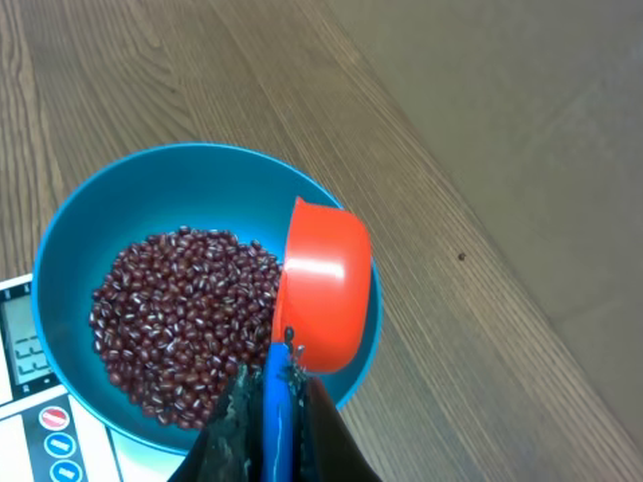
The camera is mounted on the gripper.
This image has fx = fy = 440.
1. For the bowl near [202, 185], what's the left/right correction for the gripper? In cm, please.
6 centimetres to the left
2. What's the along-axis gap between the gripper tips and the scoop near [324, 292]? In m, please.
0.05 metres
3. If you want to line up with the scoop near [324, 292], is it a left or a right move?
right
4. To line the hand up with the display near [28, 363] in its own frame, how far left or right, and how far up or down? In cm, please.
15 centimetres to the left, 9 centimetres down
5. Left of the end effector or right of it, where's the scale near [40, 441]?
left
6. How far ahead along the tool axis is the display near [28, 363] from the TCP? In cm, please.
12 centimetres
